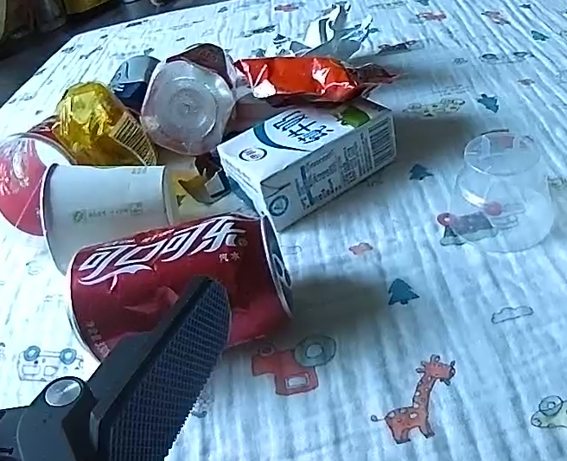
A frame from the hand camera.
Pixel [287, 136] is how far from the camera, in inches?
14.1 in

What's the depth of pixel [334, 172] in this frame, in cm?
35.0 cm

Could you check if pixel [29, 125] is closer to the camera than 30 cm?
Nope

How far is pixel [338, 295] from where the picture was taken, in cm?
29.8 cm

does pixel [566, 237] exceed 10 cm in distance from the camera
Yep

